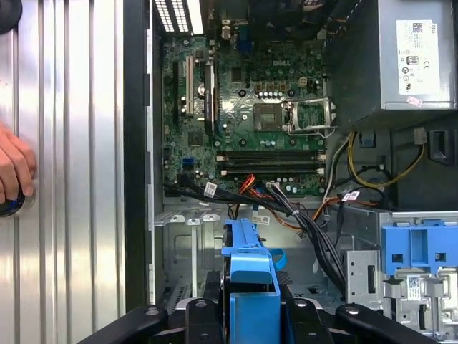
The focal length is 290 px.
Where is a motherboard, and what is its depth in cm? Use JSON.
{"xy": [242, 107], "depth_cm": 43.0}
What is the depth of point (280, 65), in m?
0.432
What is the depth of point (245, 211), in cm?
43.7
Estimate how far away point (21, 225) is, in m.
0.438
